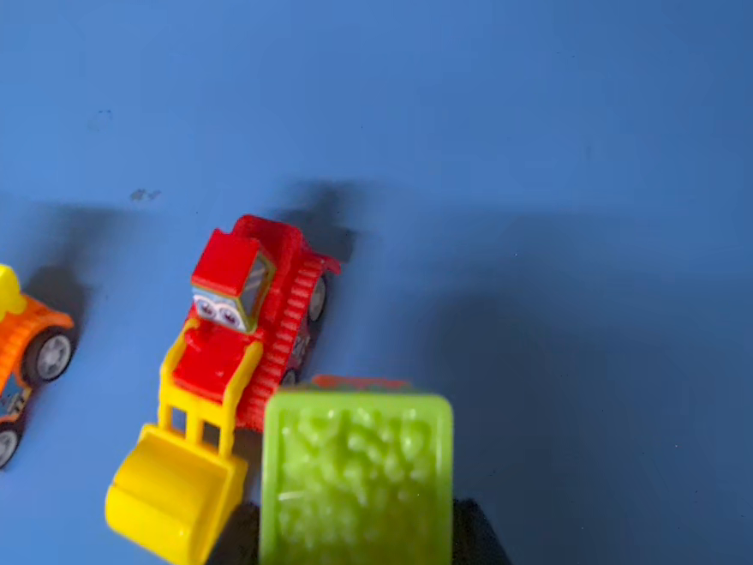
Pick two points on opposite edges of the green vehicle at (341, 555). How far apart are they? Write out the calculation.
Physical size ≈ 2.5 cm
Opposite edges: (259, 555), (452, 555)
Size in pixels = 452 − 259 = 193 px
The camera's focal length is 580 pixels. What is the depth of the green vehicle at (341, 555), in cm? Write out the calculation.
Distance from the camera = focal length × physical size ÷ size in pixels = 580 × 2.5 ÷ 193 = 7.5 cm
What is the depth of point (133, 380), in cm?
15.1
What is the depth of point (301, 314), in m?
0.136
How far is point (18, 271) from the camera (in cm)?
17.6
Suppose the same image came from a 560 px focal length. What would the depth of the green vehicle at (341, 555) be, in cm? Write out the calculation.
Distance from the camera = focal length × physical size ÷ size in pixels = 560 × 2.5 ÷ 193 = 7.3 cm
